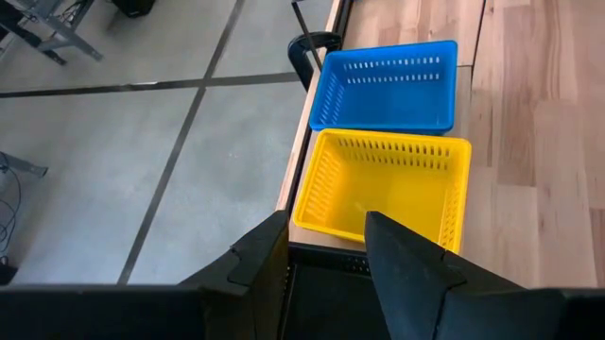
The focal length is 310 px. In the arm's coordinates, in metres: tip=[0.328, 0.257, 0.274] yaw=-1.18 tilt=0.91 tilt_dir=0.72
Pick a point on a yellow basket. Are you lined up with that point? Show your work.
Yellow basket: pixel (393, 174)
Where the gripper would land if it went straight down: (414, 301)
Offset right in the image ≈ 0.003 m
Offset up in the image ≈ 0.136 m
Image right, in the arm's axes = (cos(yaw), sin(yaw)) = (cos(-1.18), sin(-1.18)) = (0.381, -0.925)
Image up, in the arm's axes = (-sin(yaw), cos(yaw)) = (0.925, 0.381)
Move = offset right · image right + offset up · image up = 0.003 · (0.381, -0.925) + 0.136 · (0.925, 0.381) = (0.127, 0.049) m
Goal = tip + move = (0.328, 0.257) + (0.127, 0.049) = (0.455, 0.306) m
Length of the move = √(0.127² + 0.049²) = 0.136 m
Lined up (within 0.02 m)? 0.136 ≥ 0.02, so no
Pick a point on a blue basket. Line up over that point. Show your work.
Blue basket: pixel (388, 85)
Where the gripper would land if it went straight down: (414, 301)
Offset right in the image ≈ 0.015 m (measured in the arm's xy plane; from this camera angle, the point appears left of the landing spot)
Offset up in the image ≈ 0.262 m
Image right, in the arm's axes = (cos(yaw), sin(yaw)) = (cos(-1.18), sin(-1.18)) = (0.381, -0.925)
Image up, in the arm's axes = (-sin(yaw), cos(yaw)) = (0.925, 0.381)
Move = offset right · image right + offset up · image up = 0.015 · (0.381, -0.925) + 0.262 · (0.925, 0.381) = (0.248, 0.086) m
Goal = tip + move = (0.328, 0.257) + (0.248, 0.086) = (0.576, 0.343) m
Length of the move = √(0.248² + 0.086²) = 0.262 m
Lined up to begin with (within 0.02 m)? 0.262 ≥ 0.02, so no
